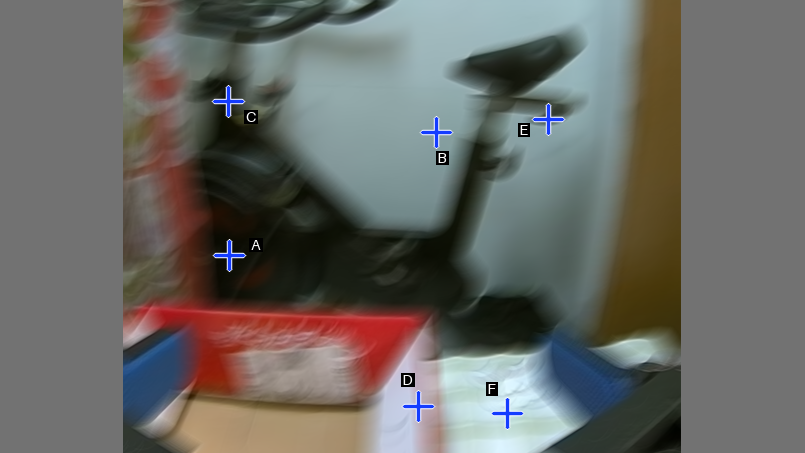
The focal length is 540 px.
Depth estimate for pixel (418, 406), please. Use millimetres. 437 mm
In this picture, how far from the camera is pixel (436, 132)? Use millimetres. 1383 mm
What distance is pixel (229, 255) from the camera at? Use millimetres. 1304 mm
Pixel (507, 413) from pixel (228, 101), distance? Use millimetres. 923 mm
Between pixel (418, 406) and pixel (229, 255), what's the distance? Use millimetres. 977 mm
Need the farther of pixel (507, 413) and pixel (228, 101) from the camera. pixel (228, 101)
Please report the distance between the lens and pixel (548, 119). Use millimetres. 1043 mm
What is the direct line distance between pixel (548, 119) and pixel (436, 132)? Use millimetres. 397 mm
